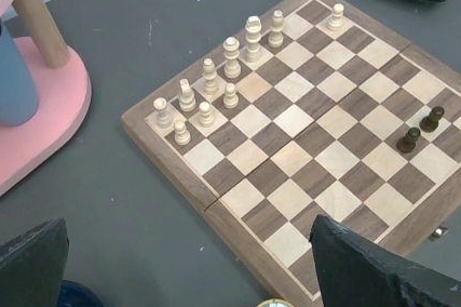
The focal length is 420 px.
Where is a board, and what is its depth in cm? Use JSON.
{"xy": [304, 149], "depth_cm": 40.4}
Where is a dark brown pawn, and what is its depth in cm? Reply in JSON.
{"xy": [430, 122], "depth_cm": 39.0}
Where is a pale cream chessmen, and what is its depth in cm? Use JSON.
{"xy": [233, 68], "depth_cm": 44.5}
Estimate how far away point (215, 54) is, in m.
0.471
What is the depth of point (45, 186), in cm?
45.1
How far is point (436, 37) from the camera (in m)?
0.474
